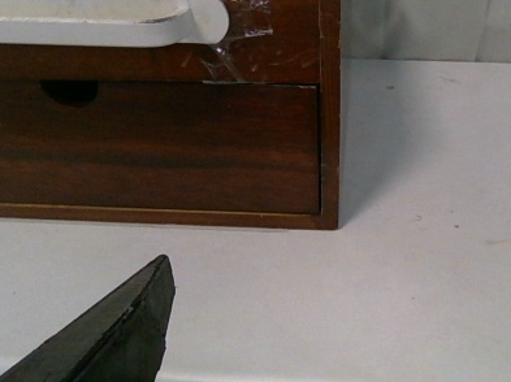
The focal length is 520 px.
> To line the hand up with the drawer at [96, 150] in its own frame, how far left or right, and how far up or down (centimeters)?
17.2 centimeters left and 10.7 centimeters down.
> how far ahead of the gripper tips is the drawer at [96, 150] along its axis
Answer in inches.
9.2 inches.
